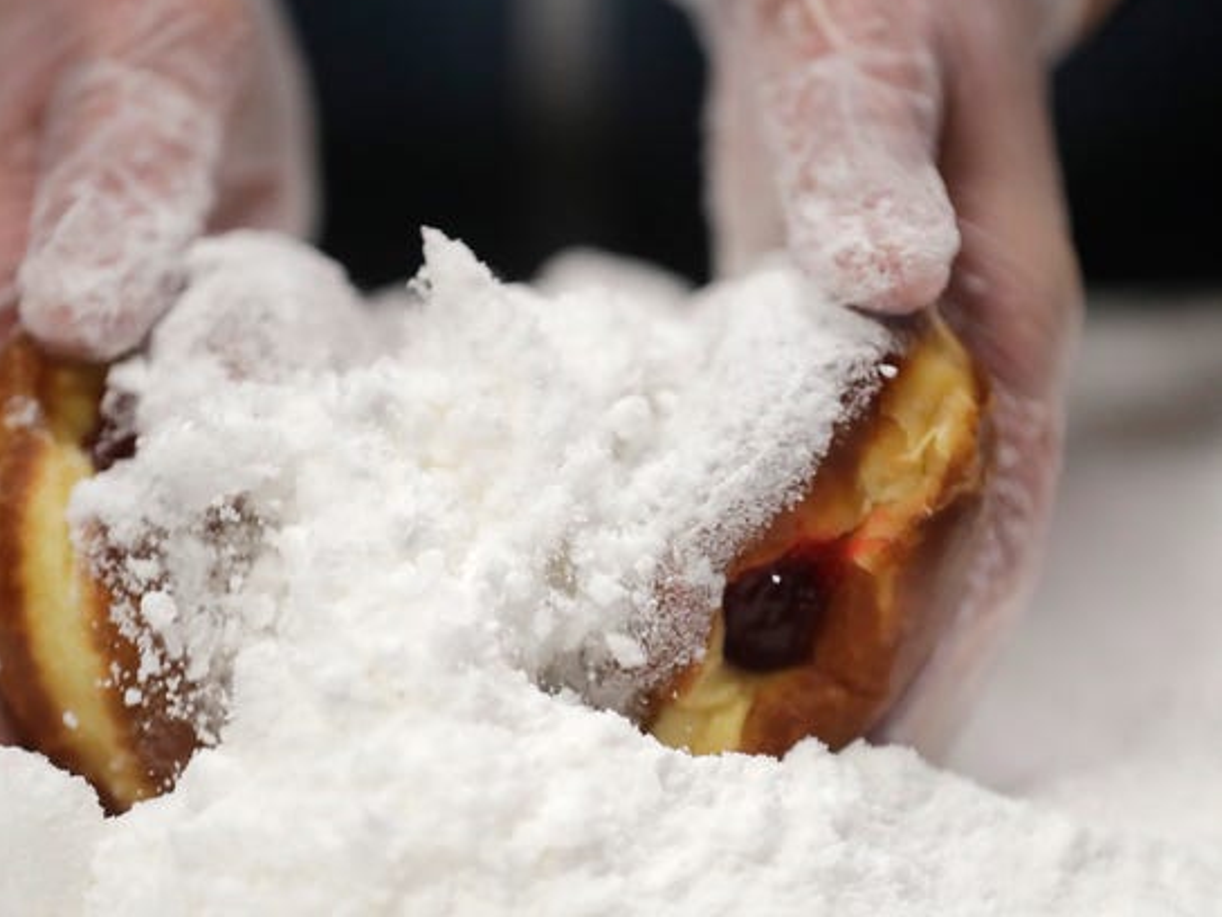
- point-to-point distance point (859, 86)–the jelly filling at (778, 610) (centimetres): 9.3
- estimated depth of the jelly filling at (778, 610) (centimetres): 34.6
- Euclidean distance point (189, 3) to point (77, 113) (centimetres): 3.3
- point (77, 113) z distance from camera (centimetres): 41.7
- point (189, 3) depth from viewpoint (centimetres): 43.6
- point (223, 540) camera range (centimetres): 33.9
